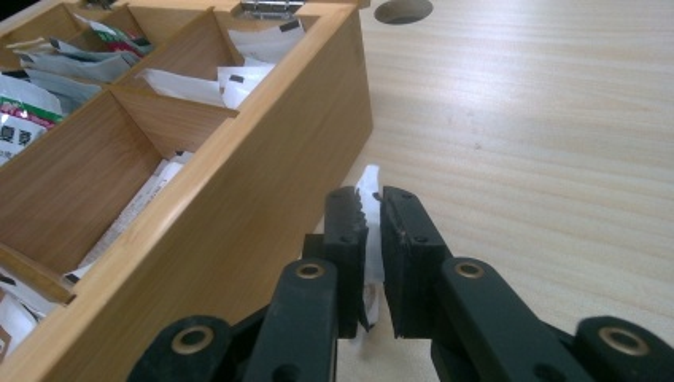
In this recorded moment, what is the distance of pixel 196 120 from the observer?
13.4 centimetres

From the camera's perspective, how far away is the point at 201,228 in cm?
10.3

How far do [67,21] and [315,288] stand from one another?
284 millimetres

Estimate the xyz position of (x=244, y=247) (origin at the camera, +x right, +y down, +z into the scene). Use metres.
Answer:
(-0.033, 0.020, 0.124)

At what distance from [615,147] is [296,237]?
0.167 metres

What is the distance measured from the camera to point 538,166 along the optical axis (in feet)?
0.575

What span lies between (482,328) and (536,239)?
0.118m

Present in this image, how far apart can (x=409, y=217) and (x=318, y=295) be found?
33 millimetres

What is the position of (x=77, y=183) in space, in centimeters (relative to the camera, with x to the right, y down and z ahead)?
(-10.7, -0.3, 14.2)

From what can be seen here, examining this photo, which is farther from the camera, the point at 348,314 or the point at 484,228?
the point at 484,228

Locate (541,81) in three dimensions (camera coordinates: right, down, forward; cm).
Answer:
(12.8, -6.8, 21.4)

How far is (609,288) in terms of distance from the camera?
0.442ft

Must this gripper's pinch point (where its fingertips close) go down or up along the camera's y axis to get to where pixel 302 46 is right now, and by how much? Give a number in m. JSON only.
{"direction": "up", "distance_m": 0.064}

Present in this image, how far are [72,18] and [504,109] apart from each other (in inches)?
11.56

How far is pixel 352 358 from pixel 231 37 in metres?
0.166

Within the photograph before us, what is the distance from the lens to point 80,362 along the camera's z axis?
3.15 inches

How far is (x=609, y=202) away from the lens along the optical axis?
0.514 ft

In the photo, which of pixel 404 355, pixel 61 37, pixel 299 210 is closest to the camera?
pixel 404 355

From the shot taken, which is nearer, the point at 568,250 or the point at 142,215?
the point at 142,215

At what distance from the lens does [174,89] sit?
0.458ft

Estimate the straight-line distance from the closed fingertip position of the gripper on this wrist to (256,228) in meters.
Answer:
0.042

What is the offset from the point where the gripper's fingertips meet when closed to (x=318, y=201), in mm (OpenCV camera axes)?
(-17, -1, 56)

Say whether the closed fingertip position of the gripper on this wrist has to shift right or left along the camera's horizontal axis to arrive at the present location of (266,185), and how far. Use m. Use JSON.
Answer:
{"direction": "left", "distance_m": 0.035}

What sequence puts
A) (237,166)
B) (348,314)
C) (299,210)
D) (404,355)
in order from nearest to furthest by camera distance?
(348,314) < (237,166) < (404,355) < (299,210)

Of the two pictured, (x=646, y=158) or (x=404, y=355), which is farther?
(x=646, y=158)

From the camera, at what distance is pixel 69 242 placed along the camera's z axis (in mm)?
145

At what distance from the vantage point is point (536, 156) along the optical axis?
0.179 metres
